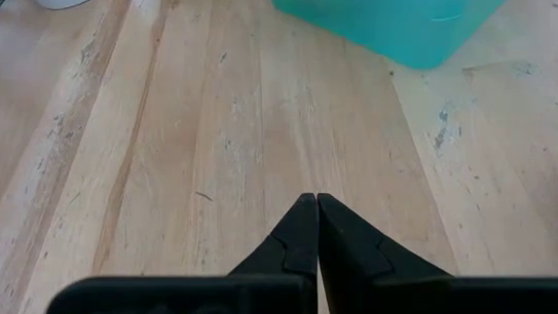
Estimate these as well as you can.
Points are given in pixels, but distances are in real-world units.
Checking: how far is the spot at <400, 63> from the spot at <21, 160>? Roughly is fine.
29 centimetres

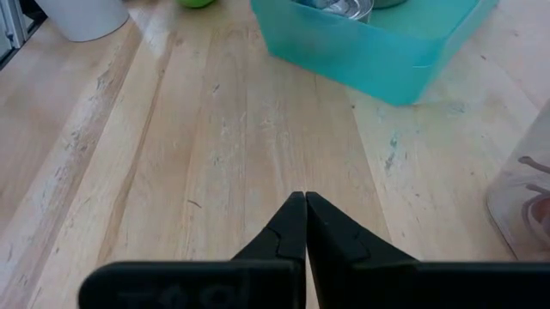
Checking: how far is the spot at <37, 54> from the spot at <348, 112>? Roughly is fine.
41 centimetres

